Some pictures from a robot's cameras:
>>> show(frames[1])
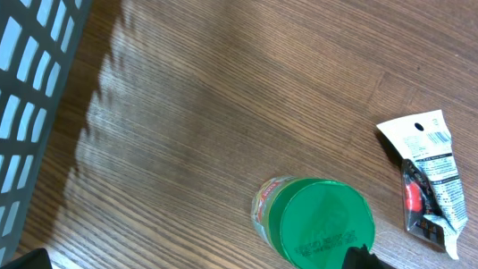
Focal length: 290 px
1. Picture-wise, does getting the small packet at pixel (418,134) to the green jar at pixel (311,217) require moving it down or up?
Down
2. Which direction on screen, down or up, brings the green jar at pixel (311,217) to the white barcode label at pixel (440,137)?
Up
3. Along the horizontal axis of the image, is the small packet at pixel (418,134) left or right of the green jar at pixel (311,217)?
Right
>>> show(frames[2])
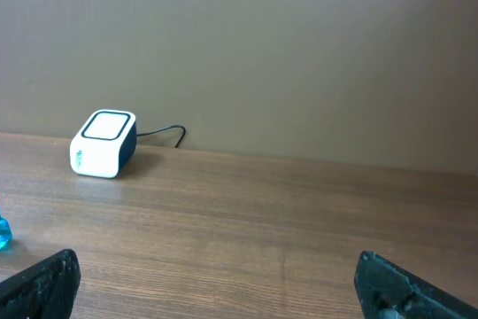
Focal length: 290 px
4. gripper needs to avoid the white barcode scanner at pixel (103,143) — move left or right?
Right
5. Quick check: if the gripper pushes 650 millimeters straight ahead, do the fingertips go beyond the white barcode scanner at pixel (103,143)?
Yes
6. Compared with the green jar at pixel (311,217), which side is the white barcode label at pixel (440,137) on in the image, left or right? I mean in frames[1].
Right
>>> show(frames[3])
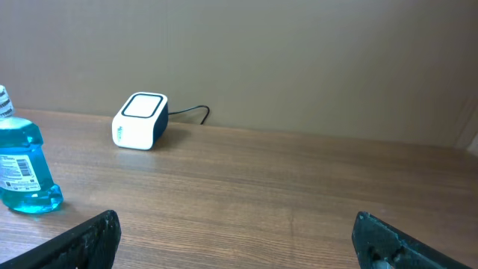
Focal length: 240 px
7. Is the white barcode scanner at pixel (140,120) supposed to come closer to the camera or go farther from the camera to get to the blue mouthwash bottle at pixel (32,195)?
Closer
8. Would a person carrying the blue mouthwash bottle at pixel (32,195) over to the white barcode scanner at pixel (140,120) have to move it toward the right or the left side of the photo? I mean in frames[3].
Right
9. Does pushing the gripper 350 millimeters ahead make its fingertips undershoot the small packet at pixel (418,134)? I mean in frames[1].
No
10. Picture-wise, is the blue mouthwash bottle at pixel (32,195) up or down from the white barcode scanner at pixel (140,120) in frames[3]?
Down
